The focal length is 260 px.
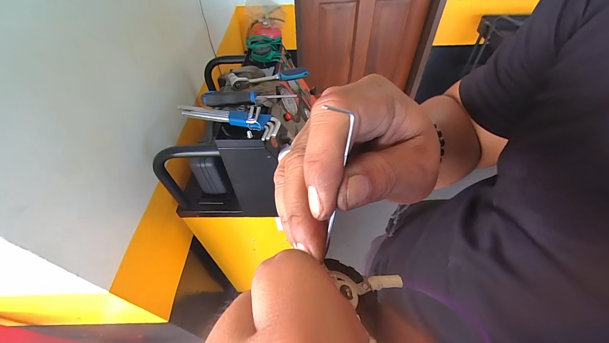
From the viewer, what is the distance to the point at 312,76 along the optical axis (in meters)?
1.730

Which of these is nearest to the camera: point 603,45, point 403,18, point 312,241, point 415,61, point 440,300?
point 312,241

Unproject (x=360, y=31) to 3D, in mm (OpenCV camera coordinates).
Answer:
(342, -860, 1580)

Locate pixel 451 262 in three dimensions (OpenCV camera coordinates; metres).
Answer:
(0.147, 0.091, 0.257)

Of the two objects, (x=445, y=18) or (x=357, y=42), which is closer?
(x=445, y=18)

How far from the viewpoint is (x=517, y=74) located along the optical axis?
0.242 m

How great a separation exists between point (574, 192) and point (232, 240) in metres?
0.743

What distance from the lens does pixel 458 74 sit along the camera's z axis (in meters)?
1.562

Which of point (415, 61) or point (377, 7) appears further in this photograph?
point (415, 61)

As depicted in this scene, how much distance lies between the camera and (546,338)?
0.166 meters

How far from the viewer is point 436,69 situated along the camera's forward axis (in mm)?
1575

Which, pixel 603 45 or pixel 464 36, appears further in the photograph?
pixel 464 36

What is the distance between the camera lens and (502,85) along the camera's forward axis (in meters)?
0.263

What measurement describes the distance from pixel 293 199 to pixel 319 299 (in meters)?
0.054

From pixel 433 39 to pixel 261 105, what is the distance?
4.864 ft

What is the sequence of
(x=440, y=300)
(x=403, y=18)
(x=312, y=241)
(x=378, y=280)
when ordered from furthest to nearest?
(x=403, y=18) > (x=440, y=300) > (x=378, y=280) > (x=312, y=241)

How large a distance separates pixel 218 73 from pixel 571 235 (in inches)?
43.74

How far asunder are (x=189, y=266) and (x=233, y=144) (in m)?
0.792

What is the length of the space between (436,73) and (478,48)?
0.231 metres

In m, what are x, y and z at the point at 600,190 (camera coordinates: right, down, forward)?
(0.170, 0.011, 0.148)

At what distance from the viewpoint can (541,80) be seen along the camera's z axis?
0.211 metres

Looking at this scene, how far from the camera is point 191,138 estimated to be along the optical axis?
0.747 m

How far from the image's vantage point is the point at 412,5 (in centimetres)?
149.0
